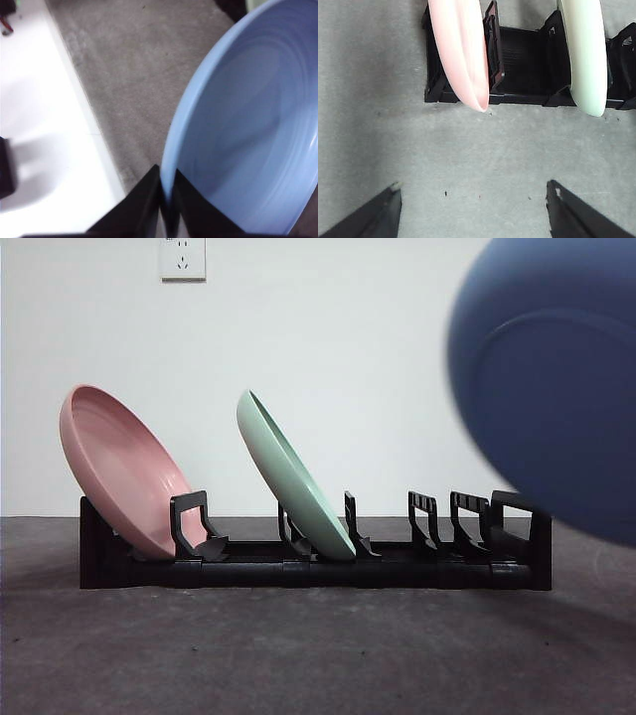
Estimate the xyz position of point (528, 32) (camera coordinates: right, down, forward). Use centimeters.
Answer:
(7.5, -12.6, 48.4)

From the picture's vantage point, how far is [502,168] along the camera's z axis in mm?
424

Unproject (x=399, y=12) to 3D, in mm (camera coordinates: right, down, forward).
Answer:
(-104, -143, 442)

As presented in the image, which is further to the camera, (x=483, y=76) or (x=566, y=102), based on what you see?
(x=566, y=102)

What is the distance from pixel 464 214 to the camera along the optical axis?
391 mm

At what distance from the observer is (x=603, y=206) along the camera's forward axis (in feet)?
1.500

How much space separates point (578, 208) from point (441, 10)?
22.1cm

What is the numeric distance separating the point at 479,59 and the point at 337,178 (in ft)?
0.651

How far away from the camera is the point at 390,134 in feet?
1.279

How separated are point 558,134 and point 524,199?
107 millimetres

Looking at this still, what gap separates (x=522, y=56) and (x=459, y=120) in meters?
0.138

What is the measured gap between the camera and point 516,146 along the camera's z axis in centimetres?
44.0

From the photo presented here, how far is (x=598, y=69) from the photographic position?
0.348m

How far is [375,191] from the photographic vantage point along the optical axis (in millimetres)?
366

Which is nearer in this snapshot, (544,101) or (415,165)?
(415,165)

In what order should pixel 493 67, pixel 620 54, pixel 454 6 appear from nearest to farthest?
pixel 454 6, pixel 493 67, pixel 620 54

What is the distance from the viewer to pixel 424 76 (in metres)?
0.427

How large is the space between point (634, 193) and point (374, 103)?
1.244ft

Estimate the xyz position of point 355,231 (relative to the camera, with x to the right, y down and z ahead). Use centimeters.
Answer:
(-3.2, 2.9, 8.8)

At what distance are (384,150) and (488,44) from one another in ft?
0.609

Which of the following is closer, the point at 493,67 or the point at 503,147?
the point at 493,67

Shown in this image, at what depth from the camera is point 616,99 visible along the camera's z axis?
0.494 meters

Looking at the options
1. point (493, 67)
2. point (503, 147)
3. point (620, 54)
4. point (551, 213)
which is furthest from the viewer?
point (620, 54)
